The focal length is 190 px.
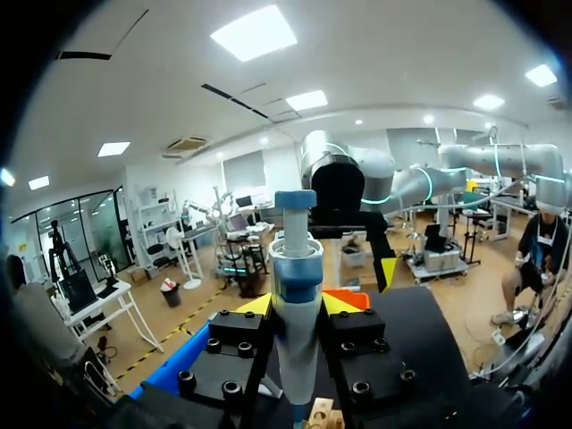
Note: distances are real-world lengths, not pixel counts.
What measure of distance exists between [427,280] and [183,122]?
409.7 cm

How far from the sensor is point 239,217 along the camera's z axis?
239.6cm

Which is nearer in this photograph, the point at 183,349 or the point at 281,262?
the point at 281,262

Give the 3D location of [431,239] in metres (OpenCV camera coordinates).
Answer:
(1.575, 0.189, 1.785)

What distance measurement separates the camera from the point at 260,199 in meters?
5.910

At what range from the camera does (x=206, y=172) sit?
18.144 ft

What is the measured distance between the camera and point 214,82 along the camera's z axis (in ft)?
5.213

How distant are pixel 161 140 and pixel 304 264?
13.027 ft

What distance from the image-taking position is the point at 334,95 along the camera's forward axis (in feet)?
8.213

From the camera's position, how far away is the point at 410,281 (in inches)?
72.90

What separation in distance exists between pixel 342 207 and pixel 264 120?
12.129 ft

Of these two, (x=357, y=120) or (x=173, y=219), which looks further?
(x=173, y=219)

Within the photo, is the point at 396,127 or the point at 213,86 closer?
the point at 213,86

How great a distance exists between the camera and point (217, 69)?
135.2cm

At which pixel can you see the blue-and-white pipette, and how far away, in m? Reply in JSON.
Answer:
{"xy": [295, 305], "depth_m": 0.081}

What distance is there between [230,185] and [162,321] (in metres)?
5.173

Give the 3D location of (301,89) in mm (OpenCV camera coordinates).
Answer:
(94, -1929, 2241)

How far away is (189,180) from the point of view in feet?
15.981
